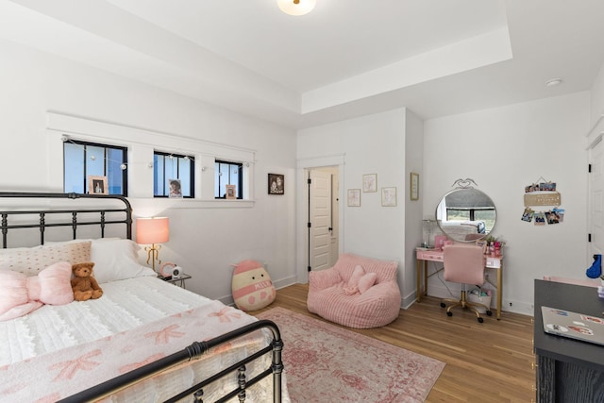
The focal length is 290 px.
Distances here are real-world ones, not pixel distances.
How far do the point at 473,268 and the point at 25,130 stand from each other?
15.6 feet

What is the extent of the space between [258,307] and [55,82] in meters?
3.24

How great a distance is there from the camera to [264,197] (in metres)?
4.60

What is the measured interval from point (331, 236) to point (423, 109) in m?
2.87

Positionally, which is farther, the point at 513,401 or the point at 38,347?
the point at 513,401

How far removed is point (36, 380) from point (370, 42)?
337 centimetres

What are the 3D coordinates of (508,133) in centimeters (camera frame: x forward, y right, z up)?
(385, 274, 90)

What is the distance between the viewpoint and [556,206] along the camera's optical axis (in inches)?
139

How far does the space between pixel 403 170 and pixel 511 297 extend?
218cm

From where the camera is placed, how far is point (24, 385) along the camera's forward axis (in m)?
1.07

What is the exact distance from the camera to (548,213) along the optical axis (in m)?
3.58

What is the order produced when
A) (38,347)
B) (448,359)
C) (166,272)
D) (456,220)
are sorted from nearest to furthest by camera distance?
1. (38,347)
2. (448,359)
3. (166,272)
4. (456,220)

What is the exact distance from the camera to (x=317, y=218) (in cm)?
532

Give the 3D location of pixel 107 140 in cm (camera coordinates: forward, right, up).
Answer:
(293, -197, 62)

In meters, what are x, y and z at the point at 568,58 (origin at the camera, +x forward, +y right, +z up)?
(2.59, 2.38, 1.28)

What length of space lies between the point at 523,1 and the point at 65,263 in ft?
12.1

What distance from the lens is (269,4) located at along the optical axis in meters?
2.37

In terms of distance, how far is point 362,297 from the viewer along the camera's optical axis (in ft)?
11.2

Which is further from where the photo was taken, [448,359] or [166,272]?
[166,272]

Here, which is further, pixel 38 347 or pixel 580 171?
pixel 580 171

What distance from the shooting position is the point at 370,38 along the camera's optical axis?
9.28 feet

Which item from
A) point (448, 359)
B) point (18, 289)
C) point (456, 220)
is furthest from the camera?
point (456, 220)

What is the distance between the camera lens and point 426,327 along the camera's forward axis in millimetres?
3334
